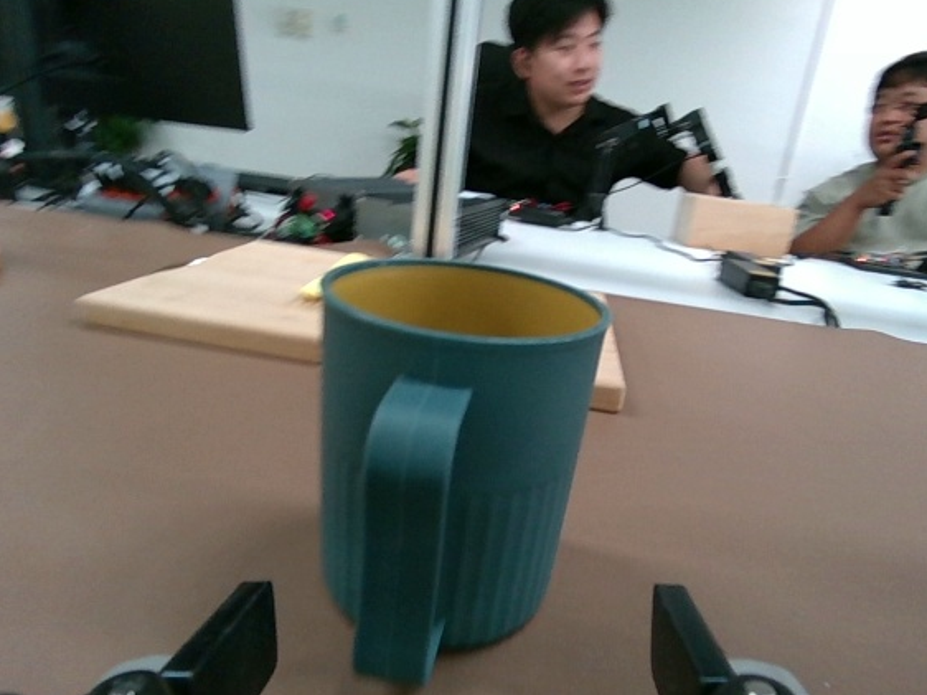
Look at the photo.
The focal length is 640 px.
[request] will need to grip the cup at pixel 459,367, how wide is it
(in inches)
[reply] 2.7 in
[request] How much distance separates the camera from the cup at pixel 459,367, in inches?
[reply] 5.7 in
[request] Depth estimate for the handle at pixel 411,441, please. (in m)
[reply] 0.132 m
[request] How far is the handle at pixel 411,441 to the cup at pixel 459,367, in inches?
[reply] 0.9 in
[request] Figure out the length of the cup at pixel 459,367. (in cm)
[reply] 11.9 cm
